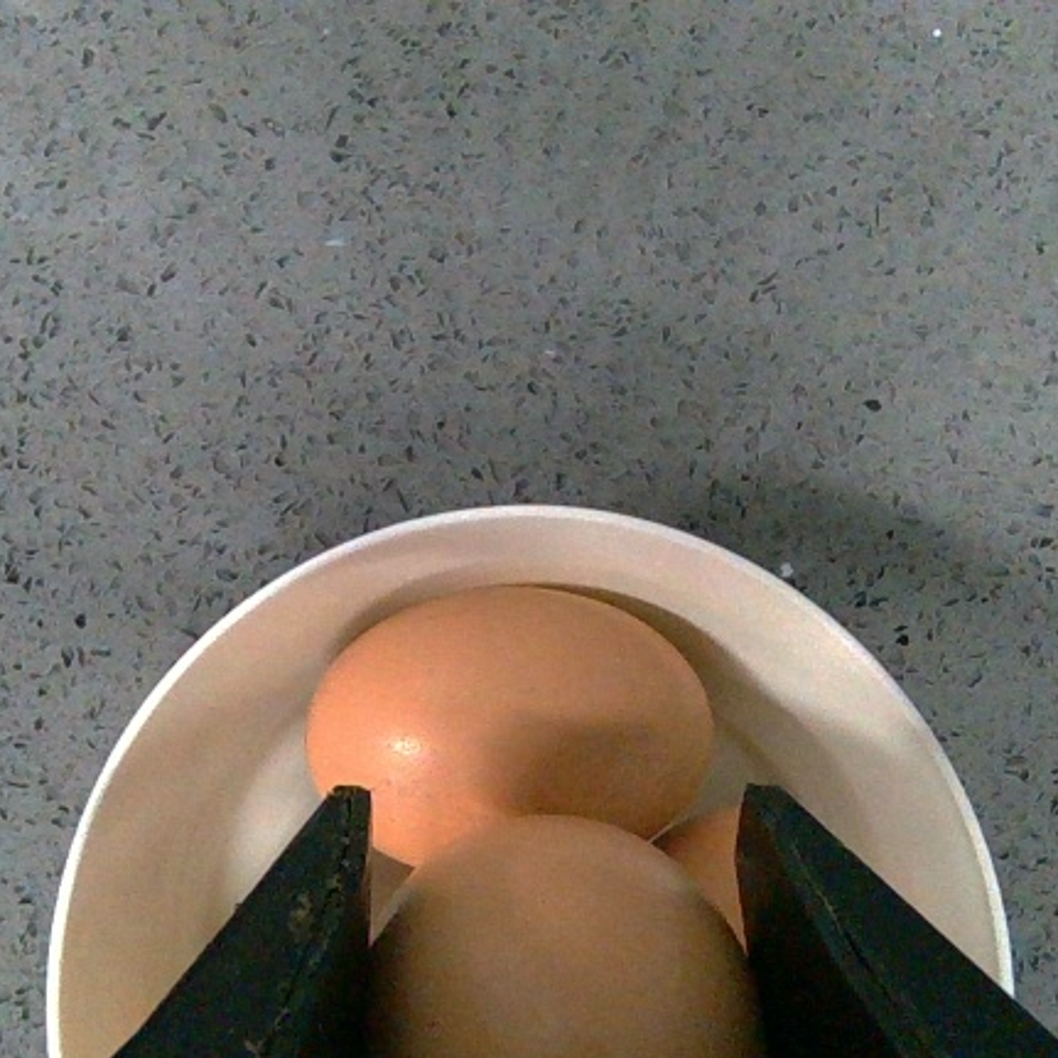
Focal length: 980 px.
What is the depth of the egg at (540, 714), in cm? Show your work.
Actual size ~ 5.5 cm
Endpoints: (308, 741), (706, 695)
Apparent size = sqrt((706 - 308)**2 + (741 - 695)**2) = 401 px
Distance from the camera = focal length * actual size / apparent size = 980 * 5.5 / 401 = 13.4 cm
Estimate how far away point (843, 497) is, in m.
0.171
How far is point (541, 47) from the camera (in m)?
0.183
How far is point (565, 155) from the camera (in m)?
0.180
